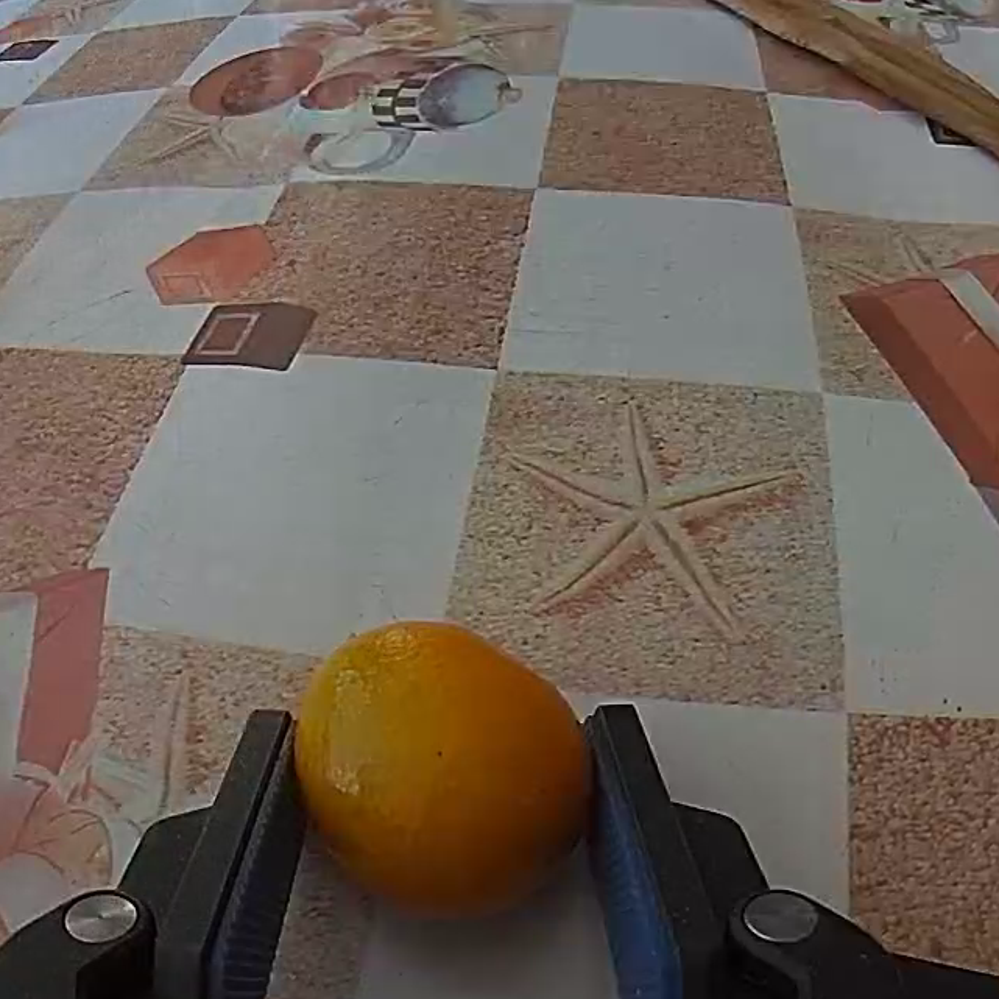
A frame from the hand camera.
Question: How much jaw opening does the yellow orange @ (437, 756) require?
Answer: 1.4 inches

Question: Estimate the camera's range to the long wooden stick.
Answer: 9.6 inches

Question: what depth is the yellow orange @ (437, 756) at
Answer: 4.0 inches

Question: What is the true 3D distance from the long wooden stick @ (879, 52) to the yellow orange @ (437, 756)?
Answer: 9.9 inches

